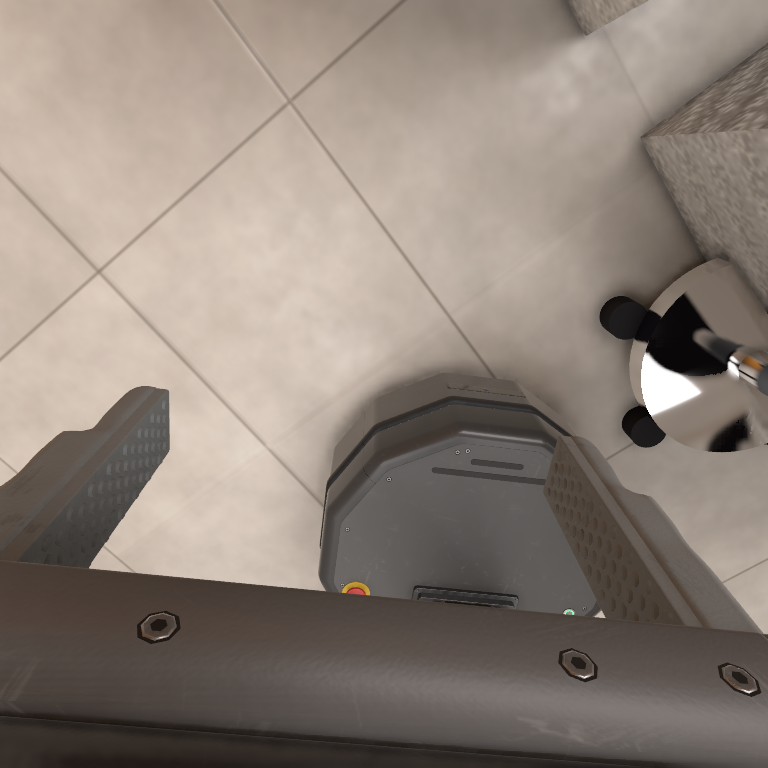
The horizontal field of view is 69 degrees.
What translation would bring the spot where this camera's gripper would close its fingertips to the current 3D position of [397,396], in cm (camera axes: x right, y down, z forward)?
(3.1, 0.6, 86.3)

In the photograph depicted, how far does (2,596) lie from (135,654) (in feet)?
0.06

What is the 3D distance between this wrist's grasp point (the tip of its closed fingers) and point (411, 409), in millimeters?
791

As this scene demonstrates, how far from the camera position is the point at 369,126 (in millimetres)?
915

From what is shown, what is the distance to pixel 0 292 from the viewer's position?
1012mm

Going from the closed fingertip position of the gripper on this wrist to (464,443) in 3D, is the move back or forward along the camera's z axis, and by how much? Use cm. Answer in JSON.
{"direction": "forward", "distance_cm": 68.4}

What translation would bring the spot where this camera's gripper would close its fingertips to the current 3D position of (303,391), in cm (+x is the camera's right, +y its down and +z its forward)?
(-15.1, -0.2, 92.9)

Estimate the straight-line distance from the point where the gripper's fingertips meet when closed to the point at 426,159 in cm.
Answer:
87.0

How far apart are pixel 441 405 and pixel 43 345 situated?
0.75m

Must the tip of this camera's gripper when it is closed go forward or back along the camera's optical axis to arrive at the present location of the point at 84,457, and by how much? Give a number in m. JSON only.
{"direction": "back", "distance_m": 0.046}

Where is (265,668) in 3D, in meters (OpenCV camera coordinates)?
(-0.013, 0.032, 0.062)

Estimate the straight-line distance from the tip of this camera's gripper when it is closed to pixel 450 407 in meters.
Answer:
0.75

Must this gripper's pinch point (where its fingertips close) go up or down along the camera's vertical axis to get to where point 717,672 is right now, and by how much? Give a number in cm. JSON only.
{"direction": "down", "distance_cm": 1.9}

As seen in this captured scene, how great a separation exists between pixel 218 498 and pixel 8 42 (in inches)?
34.05

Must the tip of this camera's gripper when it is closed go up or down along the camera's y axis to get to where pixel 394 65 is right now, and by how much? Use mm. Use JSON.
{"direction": "up", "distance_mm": 520}

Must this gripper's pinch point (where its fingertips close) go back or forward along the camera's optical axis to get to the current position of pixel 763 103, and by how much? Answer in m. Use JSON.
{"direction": "forward", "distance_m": 0.525}

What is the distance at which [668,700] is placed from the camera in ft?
0.21

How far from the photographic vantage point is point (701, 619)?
0.319 feet

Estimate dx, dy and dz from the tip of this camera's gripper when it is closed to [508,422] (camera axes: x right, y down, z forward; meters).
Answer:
(0.200, 0.043, 0.708)

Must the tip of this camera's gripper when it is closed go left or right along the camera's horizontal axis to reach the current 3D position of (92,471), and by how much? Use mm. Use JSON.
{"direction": "left", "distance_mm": 54}
